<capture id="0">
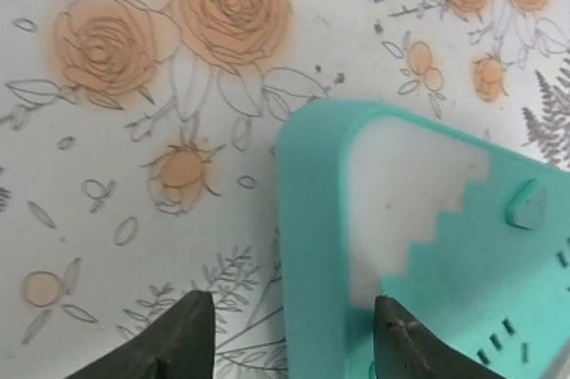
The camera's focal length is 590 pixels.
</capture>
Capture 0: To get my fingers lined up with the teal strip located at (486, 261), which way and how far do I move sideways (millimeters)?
Right: 59 mm.

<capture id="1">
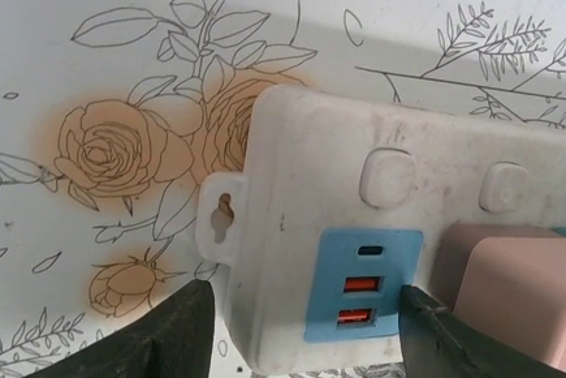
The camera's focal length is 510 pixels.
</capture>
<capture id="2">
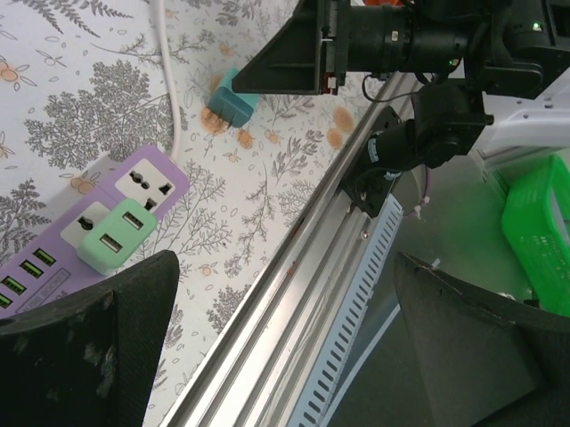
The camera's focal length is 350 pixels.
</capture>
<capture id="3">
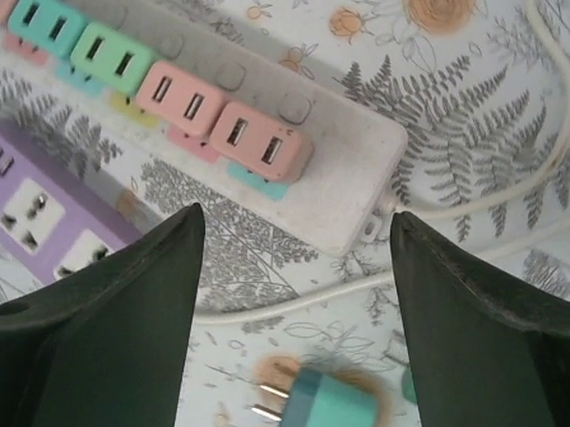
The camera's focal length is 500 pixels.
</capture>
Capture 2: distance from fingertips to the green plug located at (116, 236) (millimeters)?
Approximately 110 mm.

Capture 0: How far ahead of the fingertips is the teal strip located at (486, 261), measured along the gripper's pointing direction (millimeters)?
Approximately 27 mm.

